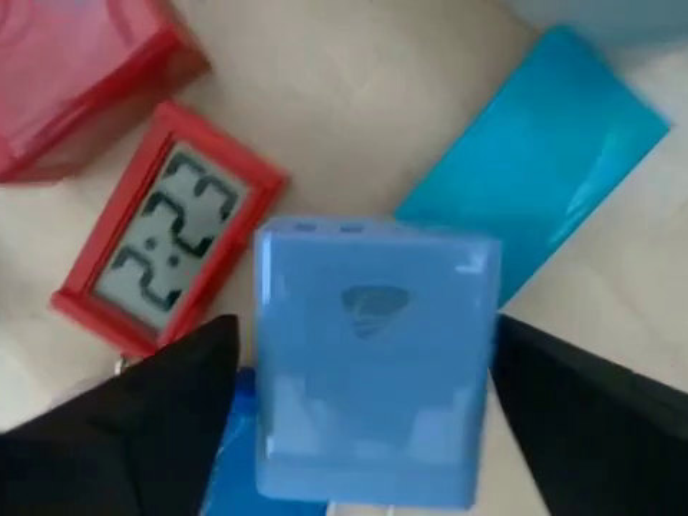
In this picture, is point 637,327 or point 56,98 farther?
point 637,327

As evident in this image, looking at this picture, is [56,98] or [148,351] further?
[148,351]

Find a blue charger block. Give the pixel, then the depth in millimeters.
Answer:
[373,357], 87 millimeters

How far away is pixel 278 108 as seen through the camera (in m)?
0.121

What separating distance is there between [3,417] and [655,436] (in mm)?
170

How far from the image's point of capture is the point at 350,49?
4.65 inches

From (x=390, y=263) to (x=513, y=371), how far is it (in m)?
0.036

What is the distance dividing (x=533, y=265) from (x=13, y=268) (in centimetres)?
14.3

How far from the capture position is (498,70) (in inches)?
4.64

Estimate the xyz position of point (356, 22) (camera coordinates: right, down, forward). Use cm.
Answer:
(0.3, -5.9, 11.7)

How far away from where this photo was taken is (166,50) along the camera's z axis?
0.098 meters

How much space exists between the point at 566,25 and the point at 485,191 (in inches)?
1.53

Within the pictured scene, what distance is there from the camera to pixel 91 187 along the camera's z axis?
127mm

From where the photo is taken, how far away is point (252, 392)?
125 mm

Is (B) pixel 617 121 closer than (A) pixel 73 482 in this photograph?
No

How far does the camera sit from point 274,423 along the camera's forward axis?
9.0 cm

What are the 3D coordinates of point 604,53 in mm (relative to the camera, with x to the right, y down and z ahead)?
(57, -45, 103)

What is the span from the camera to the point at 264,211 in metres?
0.116
